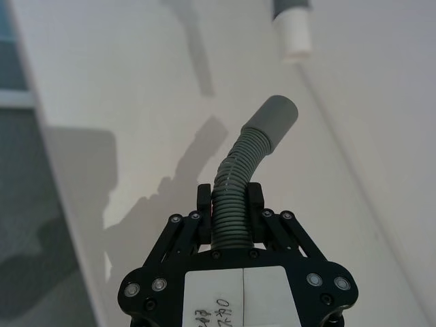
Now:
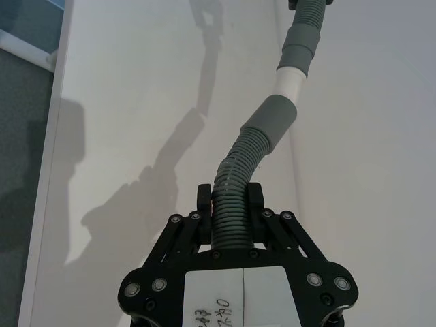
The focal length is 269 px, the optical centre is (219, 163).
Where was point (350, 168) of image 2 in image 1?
[372, 86]
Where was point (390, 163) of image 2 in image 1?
[416, 63]
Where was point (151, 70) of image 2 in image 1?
[126, 75]
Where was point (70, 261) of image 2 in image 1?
hidden
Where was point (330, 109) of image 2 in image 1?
[328, 31]
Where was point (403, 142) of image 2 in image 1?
[425, 32]
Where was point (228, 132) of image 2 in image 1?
[232, 104]
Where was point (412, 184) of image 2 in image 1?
out of view
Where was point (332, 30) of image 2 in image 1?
out of view
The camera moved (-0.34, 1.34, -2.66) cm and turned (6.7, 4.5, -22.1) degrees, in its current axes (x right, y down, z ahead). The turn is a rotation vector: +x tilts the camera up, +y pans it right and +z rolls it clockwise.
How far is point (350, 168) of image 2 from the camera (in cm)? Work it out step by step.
Same point in image 1: (372, 86)
Lens distortion: small
Without the rotation = (372, 86) rotated by (-6.7, -4.5, 22.1) degrees = (354, 176)
Shift in y = 176 - 168 = 8 px, too small to triangulate
Depth by eye ≈ 50.8 cm
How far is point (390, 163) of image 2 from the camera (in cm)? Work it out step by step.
Same point in image 1: (416, 63)
Lens distortion: small
Without the rotation = (416, 63) rotated by (-6.7, -4.5, 22.1) degrees = (398, 172)
Shift in y = 172 - 163 = 9 px, too small to triangulate
Depth by eye ≈ 46.3 cm
